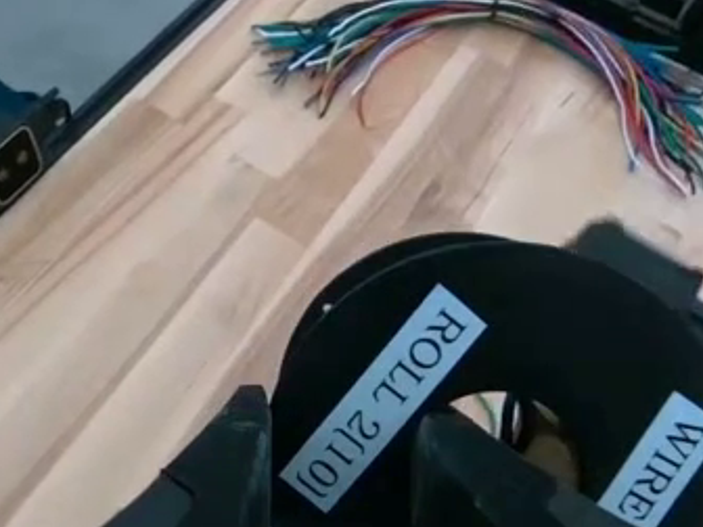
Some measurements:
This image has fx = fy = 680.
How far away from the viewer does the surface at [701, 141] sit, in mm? 577 millimeters
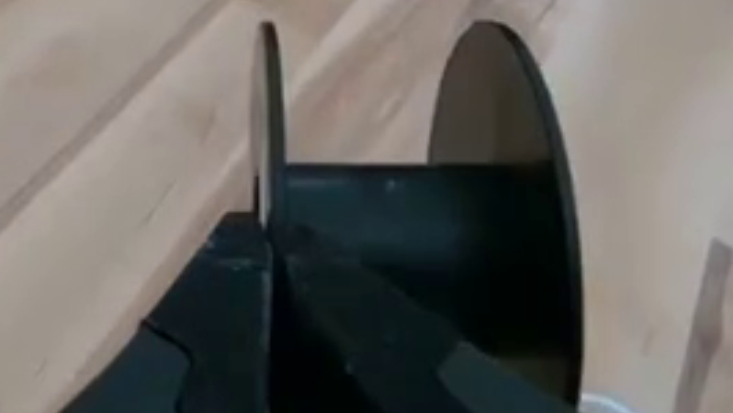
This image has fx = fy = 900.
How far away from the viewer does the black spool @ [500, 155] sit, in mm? 135 millimeters
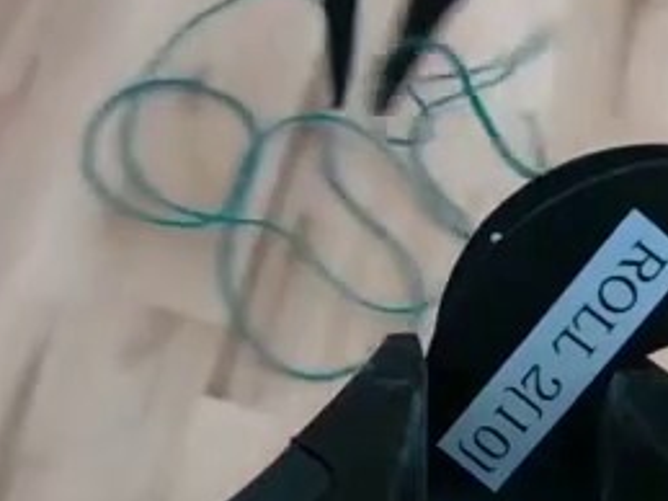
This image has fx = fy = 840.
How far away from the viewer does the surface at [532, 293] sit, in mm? 100 millimeters
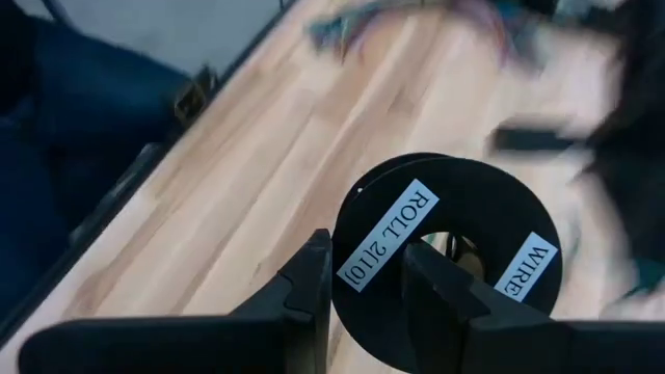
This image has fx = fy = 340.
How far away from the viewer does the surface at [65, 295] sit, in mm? 362 millimeters
